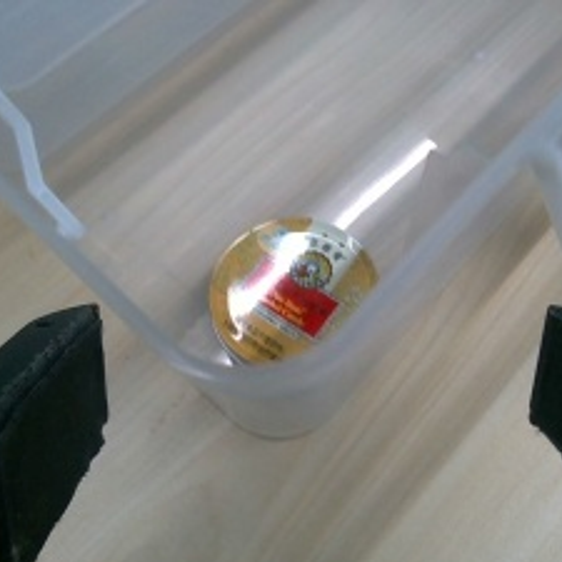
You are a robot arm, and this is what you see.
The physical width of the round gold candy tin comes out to seven centimetres.
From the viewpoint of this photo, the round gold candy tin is twenty-two centimetres away.
